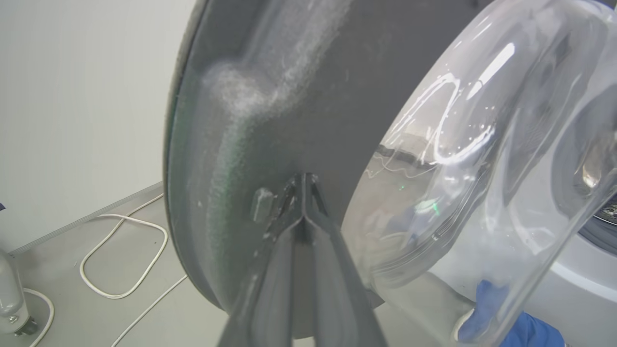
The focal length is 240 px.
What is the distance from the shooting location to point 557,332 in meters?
0.388

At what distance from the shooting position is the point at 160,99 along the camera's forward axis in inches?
24.10

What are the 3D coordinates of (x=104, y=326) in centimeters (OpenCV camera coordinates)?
(-44.4, 35.3, 49.5)

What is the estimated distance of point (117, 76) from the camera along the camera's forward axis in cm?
52.4

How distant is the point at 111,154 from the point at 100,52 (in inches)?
9.81

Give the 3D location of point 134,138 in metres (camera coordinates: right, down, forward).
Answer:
(-0.453, -0.076, 0.614)

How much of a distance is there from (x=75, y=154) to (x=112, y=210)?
20.9cm

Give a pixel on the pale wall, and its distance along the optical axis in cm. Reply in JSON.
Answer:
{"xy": [72, 96], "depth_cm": 49.5}

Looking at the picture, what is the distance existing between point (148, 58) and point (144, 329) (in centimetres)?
61.4

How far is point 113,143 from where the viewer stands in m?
0.587

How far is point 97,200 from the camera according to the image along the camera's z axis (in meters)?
0.630

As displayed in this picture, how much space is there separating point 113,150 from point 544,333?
1.005m

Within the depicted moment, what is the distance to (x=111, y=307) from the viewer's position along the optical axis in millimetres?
528

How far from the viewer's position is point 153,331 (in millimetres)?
494

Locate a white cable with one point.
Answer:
(121, 255)

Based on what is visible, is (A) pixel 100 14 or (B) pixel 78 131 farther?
(B) pixel 78 131

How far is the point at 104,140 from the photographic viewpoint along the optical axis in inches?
22.43
